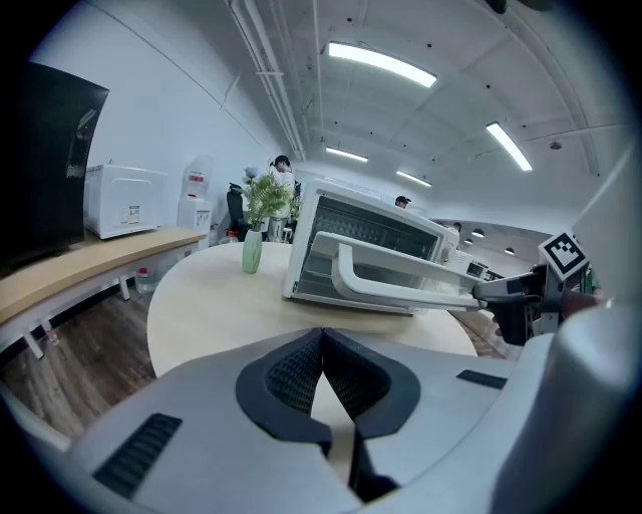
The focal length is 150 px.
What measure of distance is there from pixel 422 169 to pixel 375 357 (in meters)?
6.72

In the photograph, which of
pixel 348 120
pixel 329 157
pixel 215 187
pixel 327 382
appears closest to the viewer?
pixel 327 382

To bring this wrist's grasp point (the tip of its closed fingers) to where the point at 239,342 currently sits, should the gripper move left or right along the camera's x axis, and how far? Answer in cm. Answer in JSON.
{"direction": "left", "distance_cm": 14.8}

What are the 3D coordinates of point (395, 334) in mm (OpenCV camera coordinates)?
(183, 196, 337)

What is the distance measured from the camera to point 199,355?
165 millimetres

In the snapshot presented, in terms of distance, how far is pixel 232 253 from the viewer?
1.834 ft

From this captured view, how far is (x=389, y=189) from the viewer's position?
5191mm

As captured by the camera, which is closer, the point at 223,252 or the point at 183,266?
the point at 183,266

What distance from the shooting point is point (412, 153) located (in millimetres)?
3976

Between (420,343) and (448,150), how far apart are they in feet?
17.92

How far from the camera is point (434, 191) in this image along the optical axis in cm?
500.7

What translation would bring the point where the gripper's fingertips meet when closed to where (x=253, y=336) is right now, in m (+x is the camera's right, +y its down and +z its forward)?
(-0.131, 0.089, 0.129)

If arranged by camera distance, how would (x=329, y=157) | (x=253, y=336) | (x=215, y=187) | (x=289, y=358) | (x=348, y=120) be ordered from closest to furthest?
(x=289, y=358) < (x=253, y=336) < (x=215, y=187) < (x=348, y=120) < (x=329, y=157)

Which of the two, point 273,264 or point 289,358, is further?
point 273,264

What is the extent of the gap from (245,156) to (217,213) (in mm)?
1256

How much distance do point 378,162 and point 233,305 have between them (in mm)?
6225

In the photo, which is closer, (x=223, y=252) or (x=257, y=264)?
(x=257, y=264)

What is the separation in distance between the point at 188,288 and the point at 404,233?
0.54 m

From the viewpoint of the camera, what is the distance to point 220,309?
270 mm

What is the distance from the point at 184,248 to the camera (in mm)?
564

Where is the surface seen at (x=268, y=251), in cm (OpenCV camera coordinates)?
(-25.9, -2.5, 70.2)

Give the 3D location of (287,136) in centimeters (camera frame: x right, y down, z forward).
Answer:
(-92.2, -316.6, 332.3)

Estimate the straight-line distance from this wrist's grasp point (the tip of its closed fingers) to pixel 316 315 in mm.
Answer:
255

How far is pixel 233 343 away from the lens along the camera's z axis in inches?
8.31

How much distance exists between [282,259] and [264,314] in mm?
364

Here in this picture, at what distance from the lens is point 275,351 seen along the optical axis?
0.07m

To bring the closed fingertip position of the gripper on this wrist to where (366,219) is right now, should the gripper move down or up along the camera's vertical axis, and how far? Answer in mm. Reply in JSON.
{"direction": "up", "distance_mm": 135}
